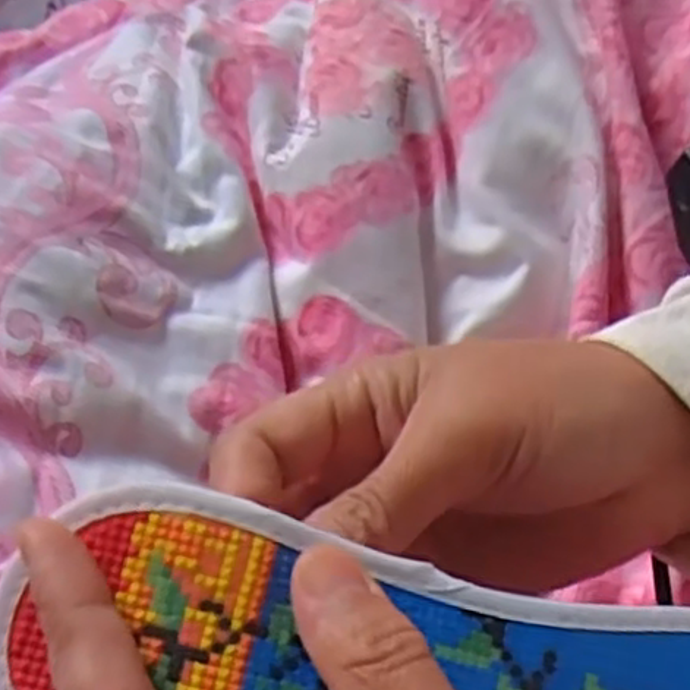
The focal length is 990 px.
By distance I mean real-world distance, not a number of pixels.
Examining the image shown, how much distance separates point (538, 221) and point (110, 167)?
0.519ft

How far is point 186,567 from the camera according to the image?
199 mm

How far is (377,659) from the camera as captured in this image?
0.576 feet

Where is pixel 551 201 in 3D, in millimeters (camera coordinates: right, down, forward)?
(77, -52, 373)

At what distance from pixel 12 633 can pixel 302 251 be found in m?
0.197

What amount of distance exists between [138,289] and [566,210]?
6.23 inches

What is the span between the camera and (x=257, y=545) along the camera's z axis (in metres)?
0.200

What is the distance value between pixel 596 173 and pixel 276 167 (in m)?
0.117

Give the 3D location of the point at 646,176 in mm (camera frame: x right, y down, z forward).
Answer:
(107, -58, 357)

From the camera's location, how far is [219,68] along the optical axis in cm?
41.1

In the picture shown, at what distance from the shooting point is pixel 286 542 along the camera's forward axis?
201 mm

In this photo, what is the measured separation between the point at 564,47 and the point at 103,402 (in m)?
0.219

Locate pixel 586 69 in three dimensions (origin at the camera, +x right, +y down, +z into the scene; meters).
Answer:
(0.095, -0.106, 0.398)

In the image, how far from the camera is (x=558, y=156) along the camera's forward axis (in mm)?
373

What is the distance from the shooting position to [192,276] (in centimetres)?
36.1

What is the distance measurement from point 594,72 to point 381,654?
0.933 feet

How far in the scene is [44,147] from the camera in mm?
364

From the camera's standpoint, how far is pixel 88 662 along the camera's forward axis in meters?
0.174
